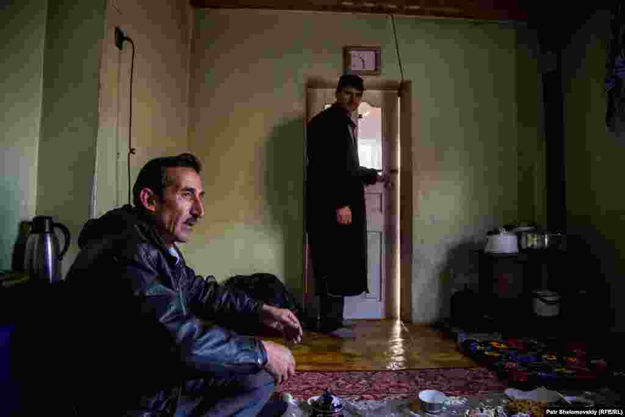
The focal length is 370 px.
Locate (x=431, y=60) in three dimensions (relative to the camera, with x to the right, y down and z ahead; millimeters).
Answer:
(1062, -1326, 3320)

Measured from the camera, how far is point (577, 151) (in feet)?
9.92

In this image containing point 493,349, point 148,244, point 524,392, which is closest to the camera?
point 148,244

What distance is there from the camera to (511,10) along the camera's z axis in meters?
3.24

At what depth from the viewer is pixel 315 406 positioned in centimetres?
138

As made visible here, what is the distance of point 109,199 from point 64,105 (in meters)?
0.49

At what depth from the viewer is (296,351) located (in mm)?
2422

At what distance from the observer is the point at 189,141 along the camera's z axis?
3.22 meters

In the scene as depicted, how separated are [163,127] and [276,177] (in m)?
1.02

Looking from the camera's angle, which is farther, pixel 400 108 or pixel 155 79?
pixel 400 108

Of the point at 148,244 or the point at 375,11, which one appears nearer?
the point at 148,244

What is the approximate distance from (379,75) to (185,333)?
2939 millimetres

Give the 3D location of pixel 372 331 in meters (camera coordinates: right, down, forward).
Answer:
(0.47, 0.96, 2.92)

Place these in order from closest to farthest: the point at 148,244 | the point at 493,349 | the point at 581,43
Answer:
the point at 148,244 → the point at 493,349 → the point at 581,43

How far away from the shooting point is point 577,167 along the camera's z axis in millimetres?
3014

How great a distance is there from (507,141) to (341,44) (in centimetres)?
173

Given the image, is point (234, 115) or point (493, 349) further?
point (234, 115)

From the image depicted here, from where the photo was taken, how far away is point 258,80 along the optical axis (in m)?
3.26

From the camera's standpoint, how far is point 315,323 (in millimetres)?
2955

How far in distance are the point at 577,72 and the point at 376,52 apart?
5.38 feet

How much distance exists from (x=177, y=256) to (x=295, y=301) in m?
1.95

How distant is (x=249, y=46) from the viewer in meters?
3.26

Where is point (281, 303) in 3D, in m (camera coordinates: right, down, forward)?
(-0.24, 0.73, 2.88)
